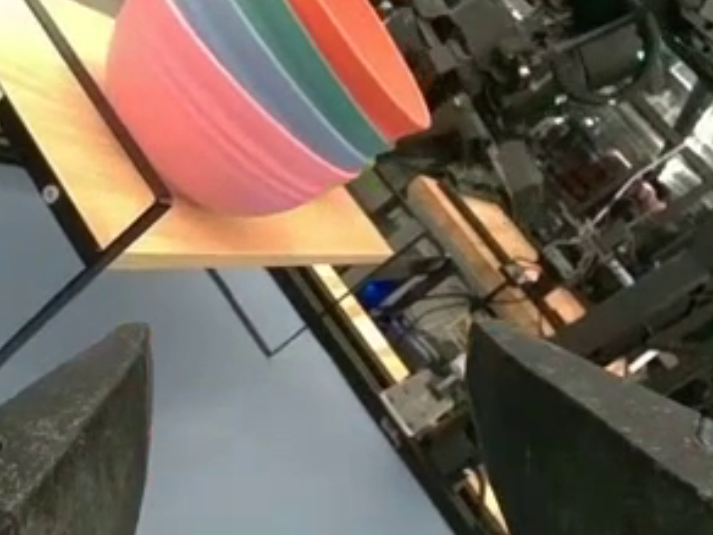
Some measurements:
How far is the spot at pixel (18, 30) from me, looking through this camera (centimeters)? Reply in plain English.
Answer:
In this image, the depth of the spot at pixel (18, 30) is roughly 35 centimeters.
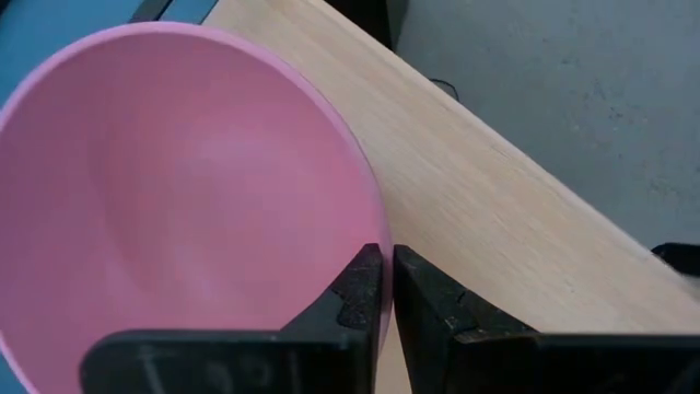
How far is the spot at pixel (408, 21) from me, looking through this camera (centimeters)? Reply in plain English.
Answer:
In this image, the depth of the spot at pixel (408, 21) is roughly 120 centimeters.
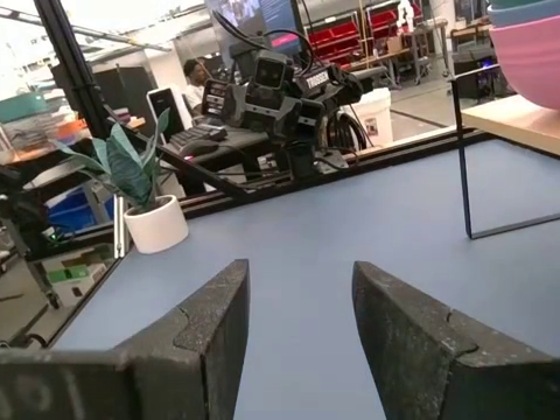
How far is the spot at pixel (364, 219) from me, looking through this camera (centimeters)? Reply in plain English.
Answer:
In this image, the depth of the spot at pixel (364, 219) is roughly 58 centimeters.
